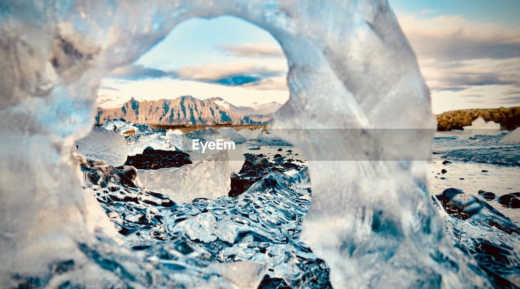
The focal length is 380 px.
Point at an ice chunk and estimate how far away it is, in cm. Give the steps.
Pixel: (194, 179)
Edges: (144, 186), (239, 170)
Size in the image = √((239 − 144)² + (186 − 170)²) = 96 px
Real size ≈ 48.0 cm
Distance = focal length × real size / size in the image = 380 × 48.0 / 96 = 190.0 cm
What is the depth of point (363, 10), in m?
1.043
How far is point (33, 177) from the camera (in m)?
1.020
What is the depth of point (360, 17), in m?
1.041
